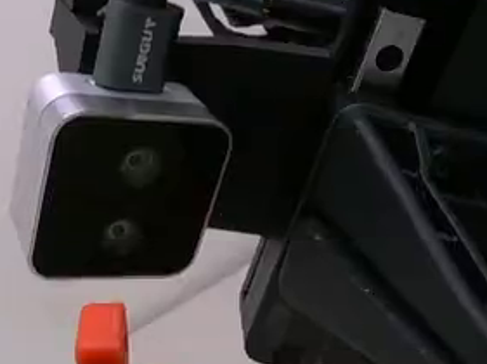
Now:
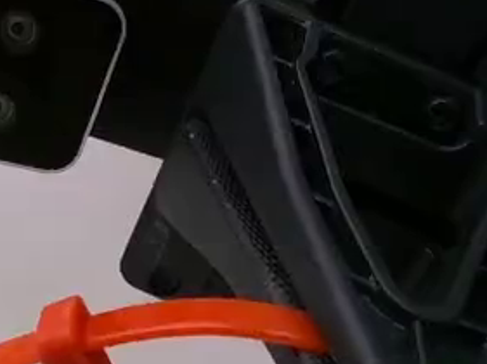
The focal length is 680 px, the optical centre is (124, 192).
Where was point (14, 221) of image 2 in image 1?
hidden
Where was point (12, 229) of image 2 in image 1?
hidden
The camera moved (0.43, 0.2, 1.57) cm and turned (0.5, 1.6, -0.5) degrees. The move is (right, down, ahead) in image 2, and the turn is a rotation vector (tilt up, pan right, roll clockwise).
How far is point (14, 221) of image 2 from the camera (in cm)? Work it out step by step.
Same point in image 1: hidden, so can't triangulate
Depth by eye ≈ 97.3 cm
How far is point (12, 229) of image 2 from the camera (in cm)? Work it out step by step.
Same point in image 1: hidden, so can't triangulate
Depth by eye ≈ 97.8 cm
